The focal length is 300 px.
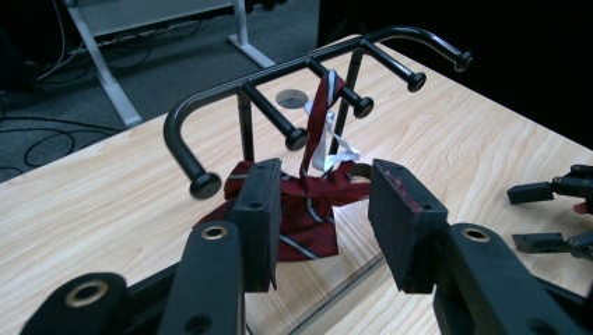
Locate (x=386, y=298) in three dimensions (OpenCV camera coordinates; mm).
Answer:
(82, 119, 277)

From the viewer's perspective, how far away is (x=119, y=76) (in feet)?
5.09

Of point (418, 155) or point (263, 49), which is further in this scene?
point (263, 49)

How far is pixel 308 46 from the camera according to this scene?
71.94 inches

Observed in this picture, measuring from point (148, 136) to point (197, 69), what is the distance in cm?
135.1

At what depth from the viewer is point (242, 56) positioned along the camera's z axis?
171.7 cm

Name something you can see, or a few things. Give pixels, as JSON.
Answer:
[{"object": "tie", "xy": [301, 210]}]

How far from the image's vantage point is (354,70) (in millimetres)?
215

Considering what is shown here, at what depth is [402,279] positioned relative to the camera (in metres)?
0.08

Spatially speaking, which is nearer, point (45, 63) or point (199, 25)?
point (45, 63)

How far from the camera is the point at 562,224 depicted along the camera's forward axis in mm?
335

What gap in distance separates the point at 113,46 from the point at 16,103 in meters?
0.58

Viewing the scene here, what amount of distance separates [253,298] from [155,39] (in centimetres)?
194.0

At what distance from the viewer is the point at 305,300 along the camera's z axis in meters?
0.26

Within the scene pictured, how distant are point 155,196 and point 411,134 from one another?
0.34 meters

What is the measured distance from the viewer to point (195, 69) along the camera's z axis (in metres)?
1.61

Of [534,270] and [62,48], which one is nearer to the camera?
[534,270]

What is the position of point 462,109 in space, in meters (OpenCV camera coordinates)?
(0.253, -0.089, 0.462)
